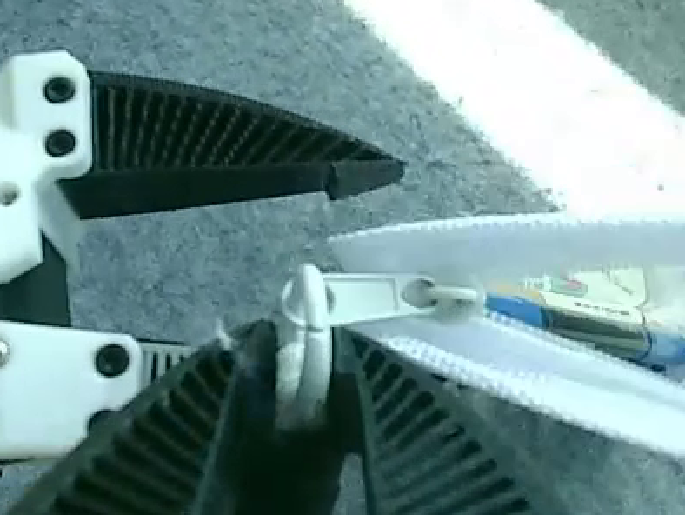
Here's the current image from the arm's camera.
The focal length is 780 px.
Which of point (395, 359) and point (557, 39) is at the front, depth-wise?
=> Point (395, 359) is closer.
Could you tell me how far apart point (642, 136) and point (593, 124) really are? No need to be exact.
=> ~0.02 m
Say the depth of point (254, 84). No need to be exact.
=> That's 0.36 m.
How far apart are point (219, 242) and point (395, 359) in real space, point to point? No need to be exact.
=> My estimate is 0.23 m.
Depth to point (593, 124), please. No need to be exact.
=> Approximately 0.36 m.
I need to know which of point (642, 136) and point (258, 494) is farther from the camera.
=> I'd go with point (642, 136).
